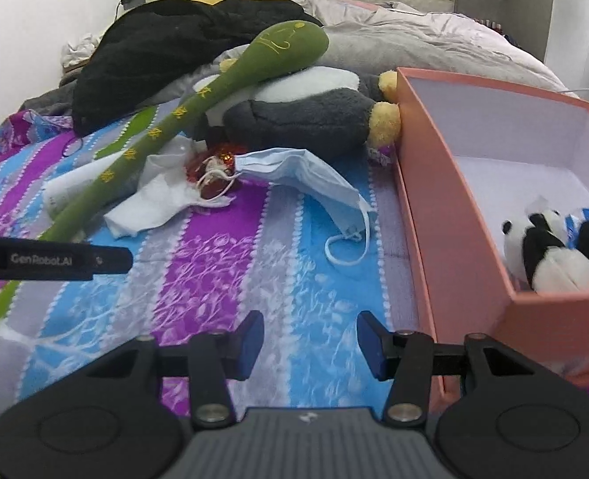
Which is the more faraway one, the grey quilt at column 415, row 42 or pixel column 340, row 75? That's the grey quilt at column 415, row 42.
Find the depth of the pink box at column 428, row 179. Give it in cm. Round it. Estimated at 22 cm.
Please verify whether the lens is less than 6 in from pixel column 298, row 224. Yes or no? no
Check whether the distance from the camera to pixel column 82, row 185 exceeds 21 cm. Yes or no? yes
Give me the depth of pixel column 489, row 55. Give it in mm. Close to 647 mm.
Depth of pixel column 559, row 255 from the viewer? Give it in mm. Looks like 175 mm.
